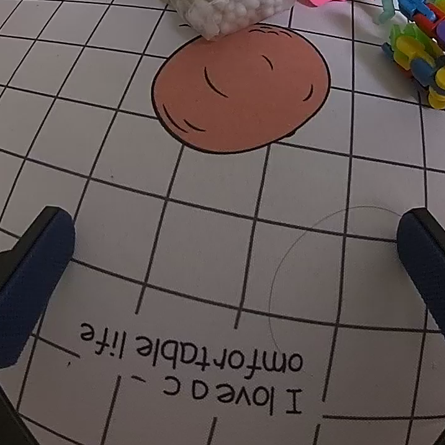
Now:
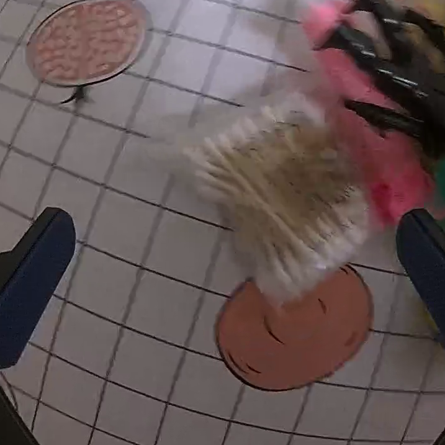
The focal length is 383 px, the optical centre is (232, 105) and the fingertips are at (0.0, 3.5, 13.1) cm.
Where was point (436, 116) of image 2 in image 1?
out of view
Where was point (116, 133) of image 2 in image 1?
out of view
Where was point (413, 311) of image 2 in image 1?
[379, 74]
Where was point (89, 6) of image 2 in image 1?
out of view
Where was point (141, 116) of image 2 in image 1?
out of view
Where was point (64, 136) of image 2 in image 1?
out of view
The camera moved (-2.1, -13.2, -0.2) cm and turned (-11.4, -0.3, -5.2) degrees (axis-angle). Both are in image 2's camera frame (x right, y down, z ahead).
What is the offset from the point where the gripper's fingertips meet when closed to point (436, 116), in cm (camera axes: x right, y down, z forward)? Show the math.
In image 1: out of view, so can't triangulate
Depth by eye ~ 13.6 cm
Right of the camera ~ 8.0 cm
Down from the camera ~ 0.4 cm
Offset = (right, down, depth) - fingertips = (8.0, 0.4, 13.6) - (0.0, 3.5, 13.1) = (8.0, -3.1, 0.5) cm
Between the fingers? no
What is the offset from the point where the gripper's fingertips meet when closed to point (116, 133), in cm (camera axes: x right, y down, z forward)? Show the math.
In image 1: out of view, so can't triangulate
Depth by eye ~ 17.5 cm
Right of the camera ~ -5.5 cm
Down from the camera ~ 1.3 cm
Offset = (right, down, depth) - fingertips = (-5.5, 1.3, 17.5) - (0.0, 3.5, 13.1) = (-5.5, -2.2, 4.4) cm
Between the fingers? no
